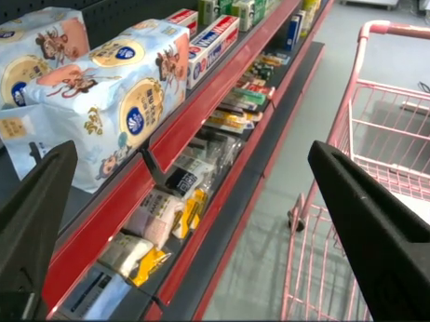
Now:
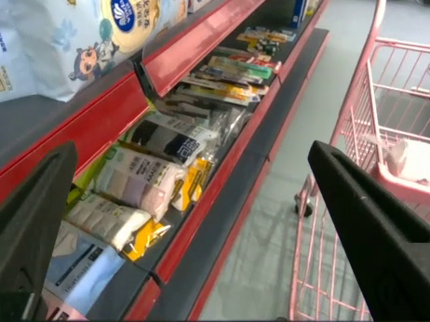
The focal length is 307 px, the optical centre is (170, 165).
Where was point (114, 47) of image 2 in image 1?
[128, 148]
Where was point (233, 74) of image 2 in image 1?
[229, 100]
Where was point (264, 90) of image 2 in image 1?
[258, 117]
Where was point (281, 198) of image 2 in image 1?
[275, 213]
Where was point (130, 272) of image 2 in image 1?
[135, 297]
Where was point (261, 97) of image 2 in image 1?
[255, 123]
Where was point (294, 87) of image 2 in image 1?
[289, 103]
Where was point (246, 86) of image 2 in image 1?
[241, 113]
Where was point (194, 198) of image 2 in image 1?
[193, 226]
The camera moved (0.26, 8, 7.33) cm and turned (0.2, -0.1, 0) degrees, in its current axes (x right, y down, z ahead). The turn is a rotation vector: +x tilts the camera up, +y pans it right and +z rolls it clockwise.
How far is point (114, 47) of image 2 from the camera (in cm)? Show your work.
Match in image 1: (128, 148)
Lens distortion: small
With the camera's turn undone = (128, 148) rotated by (-0.2, 0.1, 0) degrees = (129, 149)
Parallax in y = 149 - 47 = 102 px
Pixels from centre = 149 - 165 = -16 px
Depth = (focal length * move down - pixels from centre * move ahead) / parallax = (307 * 8 - (-16) * 7.33) / 102 = (2456 - (-117.28)) / 102 = 2573.28 / 102 = 25.2 cm
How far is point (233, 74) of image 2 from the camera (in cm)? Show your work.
Match in image 1: (229, 100)
Lens distortion: small
With the camera's turn undone = (229, 100) rotated by (-0.2, 0.1, 0) degrees = (230, 101)
Parallax in y = 101 - 74 = 27 px
Pixels from centre = 101 - 165 = -64 px
Depth = (focal length * move down - pixels from centre * move ahead) / parallax = (307 * 8 - (-64) * 7.33) / 27 = (2456 - (-469.12)) / 27 = 2925.12 / 27 = 108.3 cm
